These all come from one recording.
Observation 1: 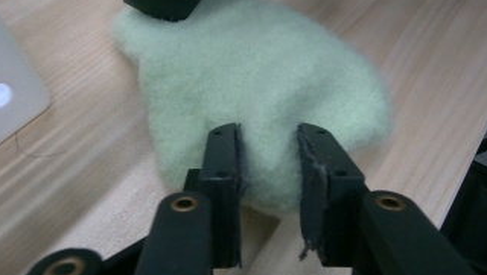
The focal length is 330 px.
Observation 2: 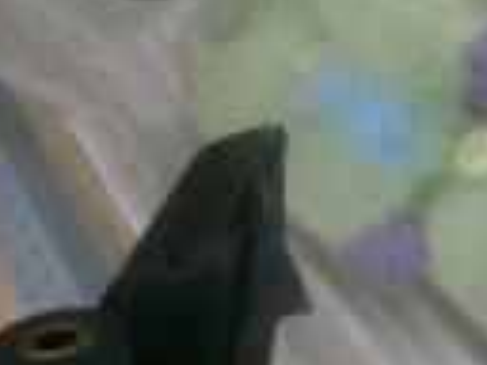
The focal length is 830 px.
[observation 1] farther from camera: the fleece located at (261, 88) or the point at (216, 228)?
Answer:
Probably the fleece located at (261, 88).
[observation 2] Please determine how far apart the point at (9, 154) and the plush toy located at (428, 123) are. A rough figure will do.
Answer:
The distance is about 0.08 m.
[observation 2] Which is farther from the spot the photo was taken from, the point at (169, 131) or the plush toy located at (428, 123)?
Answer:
That would be the point at (169, 131).
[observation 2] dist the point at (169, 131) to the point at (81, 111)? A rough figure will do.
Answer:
Around 0.04 m, point to point.
